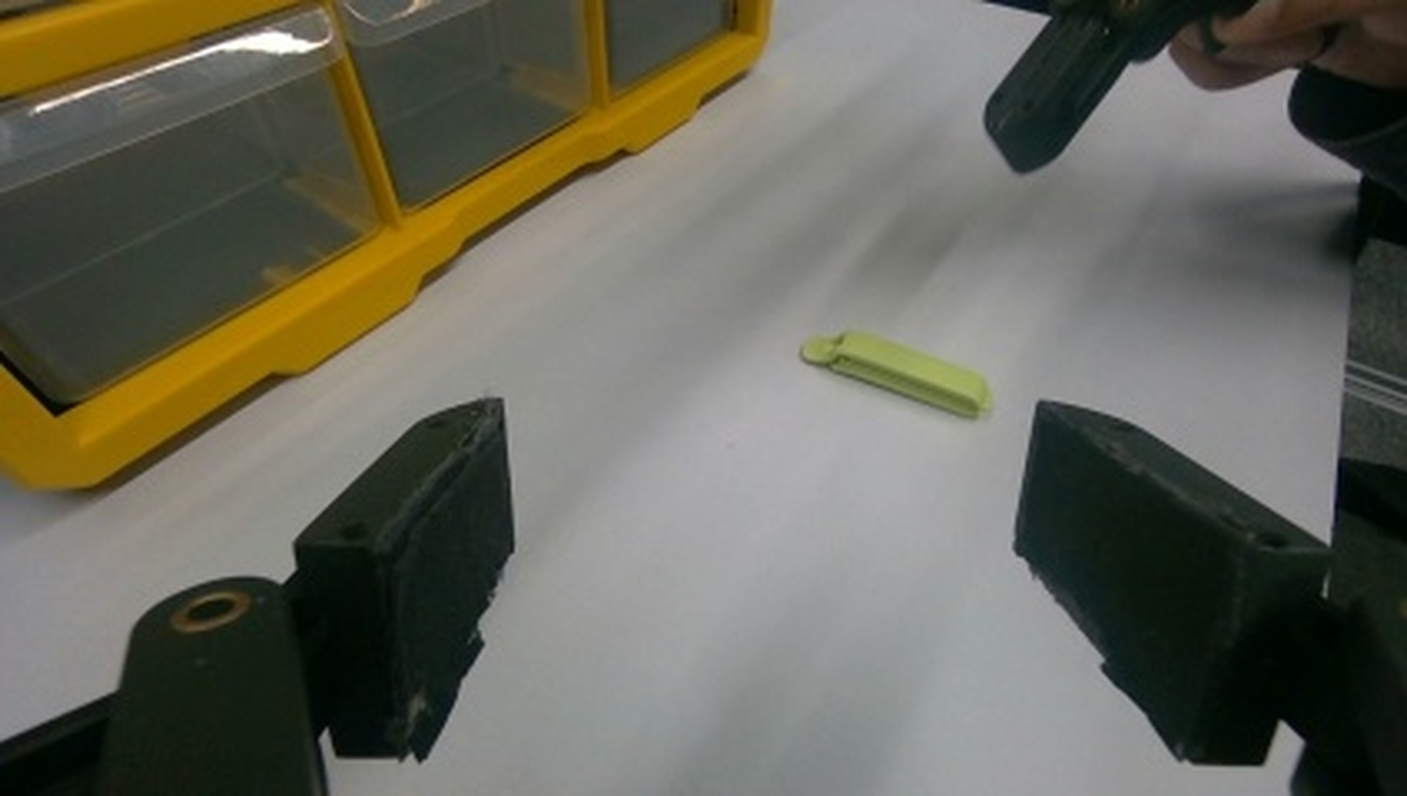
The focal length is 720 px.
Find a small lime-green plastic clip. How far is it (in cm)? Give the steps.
Position in the image: (857, 356)
Edges: (813, 338), (992, 401)
Size in the image = sqrt((992 - 813)**2 + (401 - 338)**2) = 190 px
True size ~ 6.6 cm
Depth = focal length * true size / size in the image = 720 * 6.6 / 190 = 25.0 cm
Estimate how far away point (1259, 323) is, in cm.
28.7
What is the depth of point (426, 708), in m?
0.072
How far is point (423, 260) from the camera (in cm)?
27.8
